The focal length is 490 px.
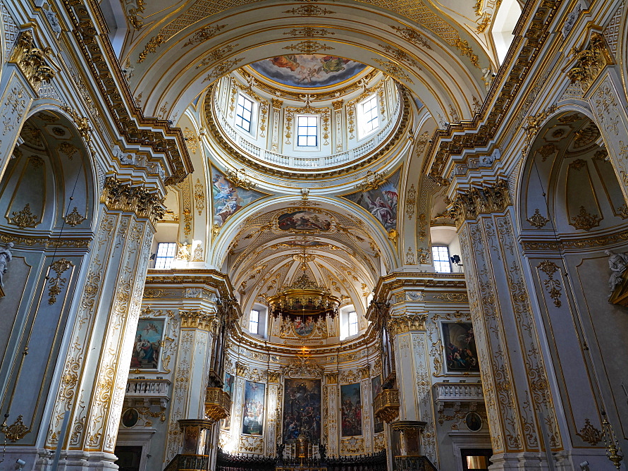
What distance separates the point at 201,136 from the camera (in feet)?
54.1

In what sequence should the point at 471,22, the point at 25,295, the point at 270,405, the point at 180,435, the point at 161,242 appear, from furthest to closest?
the point at 270,405 → the point at 161,242 → the point at 180,435 → the point at 471,22 → the point at 25,295

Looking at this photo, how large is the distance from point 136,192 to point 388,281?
36.3 ft

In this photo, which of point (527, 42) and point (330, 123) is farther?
point (330, 123)

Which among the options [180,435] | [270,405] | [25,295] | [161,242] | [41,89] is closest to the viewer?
[41,89]

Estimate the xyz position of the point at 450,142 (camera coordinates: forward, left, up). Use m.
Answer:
(10.25, -2.85, 1.96)

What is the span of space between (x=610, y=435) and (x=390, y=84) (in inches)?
612

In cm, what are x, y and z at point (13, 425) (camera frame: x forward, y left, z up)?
(712, 443, -280)

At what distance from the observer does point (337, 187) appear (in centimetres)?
1942

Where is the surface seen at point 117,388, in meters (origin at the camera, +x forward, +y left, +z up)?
(8.46, 3.43, -2.66)

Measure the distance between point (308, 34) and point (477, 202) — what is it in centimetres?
585

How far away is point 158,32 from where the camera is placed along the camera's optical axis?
34.9 ft

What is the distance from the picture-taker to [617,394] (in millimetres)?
7701

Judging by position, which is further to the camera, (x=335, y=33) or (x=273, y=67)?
(x=273, y=67)

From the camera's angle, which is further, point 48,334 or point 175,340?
point 175,340

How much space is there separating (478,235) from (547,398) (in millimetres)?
3202

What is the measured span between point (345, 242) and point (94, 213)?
580 inches

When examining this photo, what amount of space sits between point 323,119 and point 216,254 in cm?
785

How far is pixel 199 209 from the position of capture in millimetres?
18064

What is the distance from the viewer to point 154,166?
10299 millimetres

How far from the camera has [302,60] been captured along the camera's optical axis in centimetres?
2020

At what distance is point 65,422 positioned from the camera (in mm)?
7458

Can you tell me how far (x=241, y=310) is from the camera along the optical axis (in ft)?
82.4
